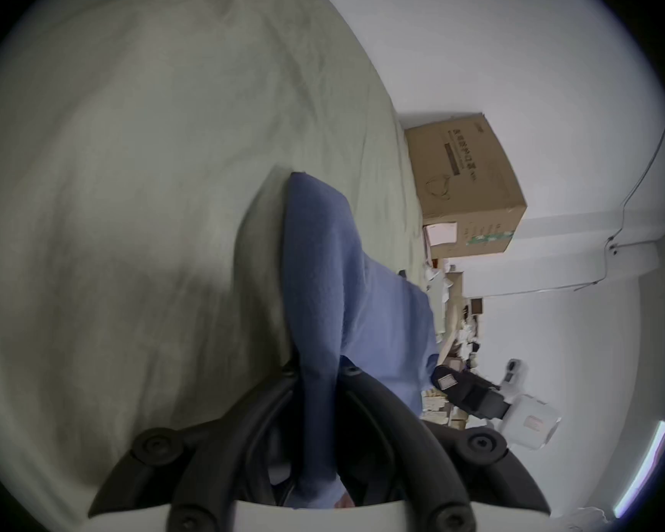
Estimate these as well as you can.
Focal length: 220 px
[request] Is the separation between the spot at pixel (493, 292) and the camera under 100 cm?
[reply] No
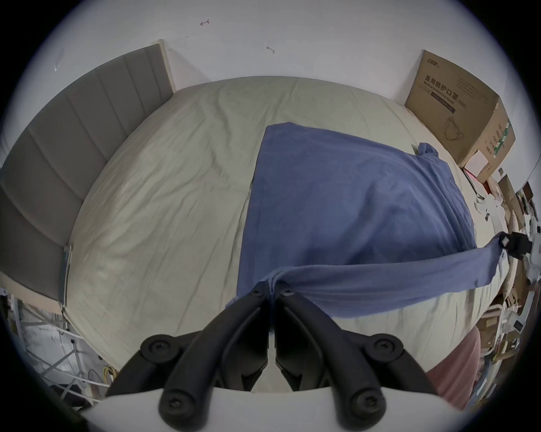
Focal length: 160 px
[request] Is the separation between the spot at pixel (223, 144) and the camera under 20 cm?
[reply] No
